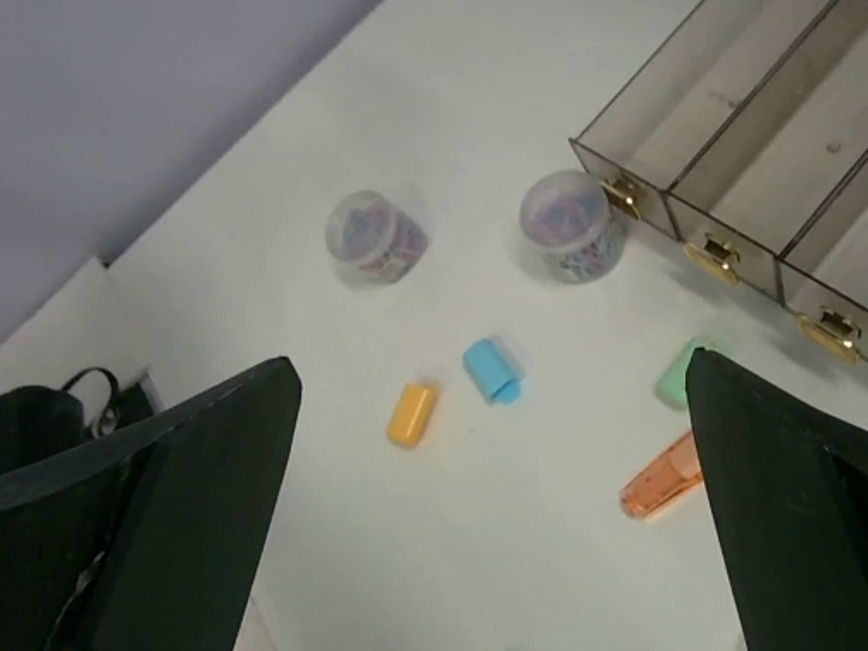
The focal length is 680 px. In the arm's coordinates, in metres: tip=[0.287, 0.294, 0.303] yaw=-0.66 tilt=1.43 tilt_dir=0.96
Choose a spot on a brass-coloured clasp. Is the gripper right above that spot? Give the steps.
Brass-coloured clasp: at (834, 331)
Where the gripper would land: (691, 558)
Error right in the image ~ 0.096 m
Error up in the image ~ 0.100 m
Image right, in the arm's axes = (cos(yaw), sin(yaw)) = (cos(-0.66), sin(-0.66)) = (0.790, -0.613)
Image up, in the arm's axes = (-sin(yaw), cos(yaw)) = (0.613, 0.790)
Move = error right * image right + error up * image up = 0.096 * (0.790, -0.613) + 0.100 * (0.613, 0.790) = (0.137, 0.020) m
Goal = tip + move = (0.287, 0.294) + (0.137, 0.020) = (0.424, 0.314) m
Length of the move = sqrt(0.137**2 + 0.020**2) = 0.138 m
Lined up (within 0.02 m)? 0.138 >= 0.02, so no
